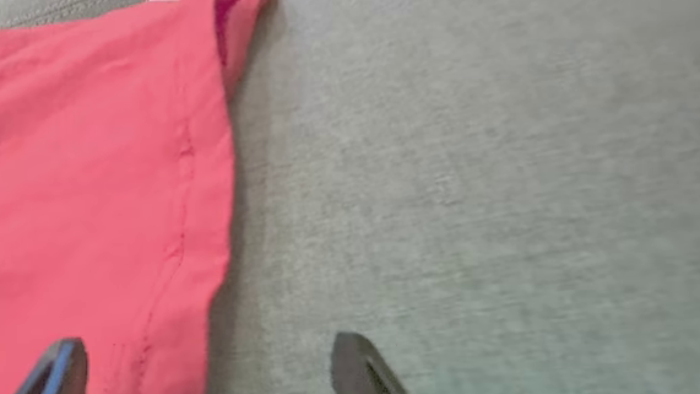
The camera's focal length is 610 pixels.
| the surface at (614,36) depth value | 7.9 inches |
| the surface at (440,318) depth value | 5.3 inches |
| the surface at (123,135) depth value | 7.5 inches |
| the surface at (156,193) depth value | 6.5 inches |
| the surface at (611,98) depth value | 7.1 inches |
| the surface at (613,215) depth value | 5.9 inches |
